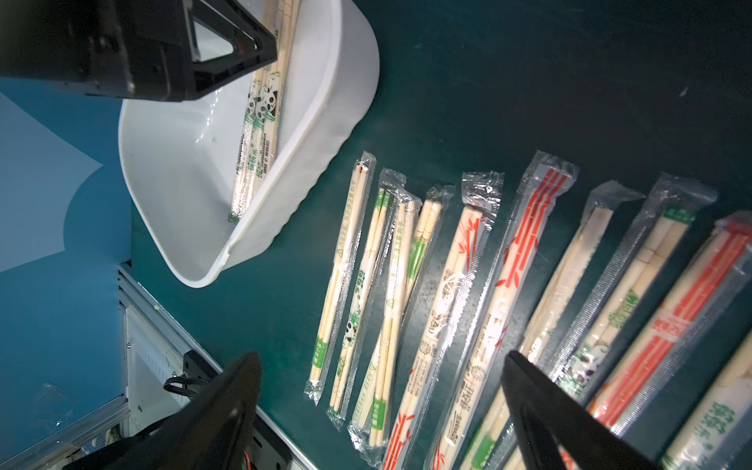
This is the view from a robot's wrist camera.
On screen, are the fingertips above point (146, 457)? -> Yes.
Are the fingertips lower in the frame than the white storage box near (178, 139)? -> Yes.
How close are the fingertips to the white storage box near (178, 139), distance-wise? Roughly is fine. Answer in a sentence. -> The white storage box is 279 mm away.
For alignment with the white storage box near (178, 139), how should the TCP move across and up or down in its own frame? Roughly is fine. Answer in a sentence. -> It's 193 mm left and 42 mm up in the gripper's frame.
